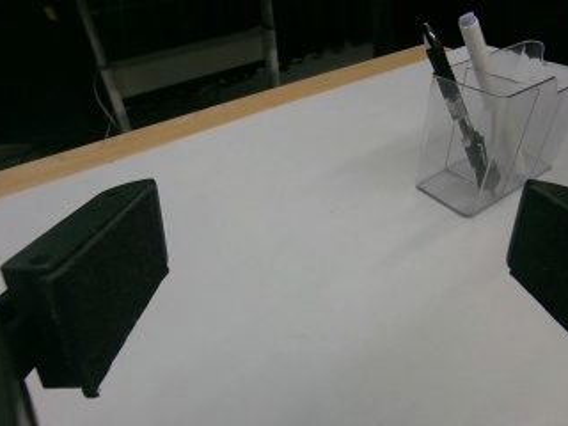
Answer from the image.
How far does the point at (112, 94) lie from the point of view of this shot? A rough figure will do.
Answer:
64 inches.
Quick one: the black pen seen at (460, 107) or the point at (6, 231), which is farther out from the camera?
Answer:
The point at (6, 231).
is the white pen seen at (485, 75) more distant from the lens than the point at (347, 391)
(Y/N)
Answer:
Y.
